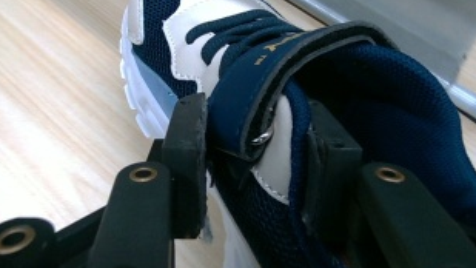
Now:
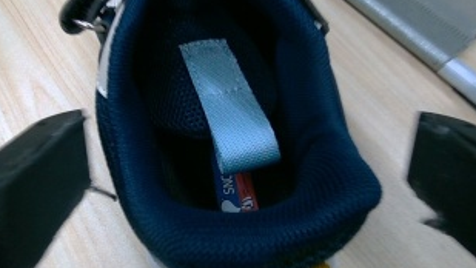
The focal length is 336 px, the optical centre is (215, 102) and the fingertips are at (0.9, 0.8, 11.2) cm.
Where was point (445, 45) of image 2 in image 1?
[444, 71]
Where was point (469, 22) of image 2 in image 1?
[454, 45]
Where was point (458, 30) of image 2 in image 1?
[448, 54]
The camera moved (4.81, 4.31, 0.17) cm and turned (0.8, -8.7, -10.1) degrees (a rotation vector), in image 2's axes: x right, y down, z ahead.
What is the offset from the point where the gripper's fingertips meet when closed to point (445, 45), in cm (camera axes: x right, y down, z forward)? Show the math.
Same point in image 1: (444, 71)
Lens distortion: small
With the camera's turn undone = (444, 71) rotated by (-0.8, 8.7, 10.1) degrees = (530, 123)
Shift in x = 530 - 445 = 85 px
Pixels from centre = 530 - 215 = 315 px
Depth = (focal length * move right - pixels from centre * move ahead) / shift = (336 * 4.81 - 315 * 0.17) / 85 = (1616.16 - 53.55) / 85 = 1562.61 / 85 = 18.4 cm
Right of the camera = (x - centre x) * depth / focal length = (445 - 215) * 18.4 / 336 = 12.6 cm
Down from the camera = (y - centre y) * depth / focal length = (45 - 102) * 18.4 / 336 = -3.1 cm
Offset = (right, down, depth) - fingertips = (12.6, -3.1, 18.4) - (0.9, 0.8, 11.2) = (11.7, -3.9, 7.2) cm
Is that point where the fingertips would close? no
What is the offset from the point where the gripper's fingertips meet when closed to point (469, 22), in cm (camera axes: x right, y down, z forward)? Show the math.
Same point in image 1: (454, 45)
Lens distortion: small
With the camera's turn undone = (454, 45) rotated by (-0.8, 8.7, 10.1) degrees = (547, 96)
Shift in x = 547 - 469 = 78 px
Pixels from centre = 547 - 215 = 332 px
Depth = (focal length * move right - pixels from centre * move ahead) / shift = (336 * 4.81 - 332 * 0.17) / 78 = (1616.16 - 56.44) / 78 = 1559.72 / 78 = 20.0 cm
Right of the camera: about 15.3 cm
Down from the camera: about -4.8 cm
Offset = (right, down, depth) - fingertips = (15.3, -4.8, 20.0) - (0.9, 0.8, 11.2) = (14.4, -5.6, 8.8) cm
Is that point where the fingertips would close? no
